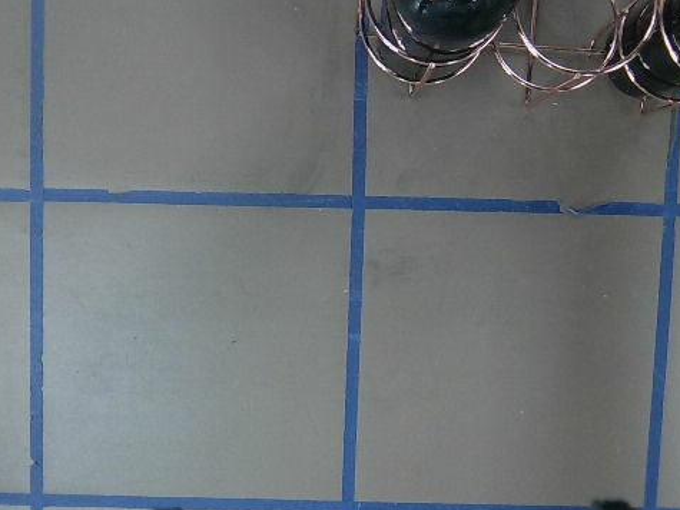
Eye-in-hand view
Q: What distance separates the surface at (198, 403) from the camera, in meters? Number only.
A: 0.512
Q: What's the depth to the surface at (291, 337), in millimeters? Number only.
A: 509
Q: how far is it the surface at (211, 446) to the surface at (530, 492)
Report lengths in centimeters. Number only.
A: 25.3
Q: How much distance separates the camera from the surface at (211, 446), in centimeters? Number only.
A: 51.4
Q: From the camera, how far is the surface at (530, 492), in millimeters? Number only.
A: 516
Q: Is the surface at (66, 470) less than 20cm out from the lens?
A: No
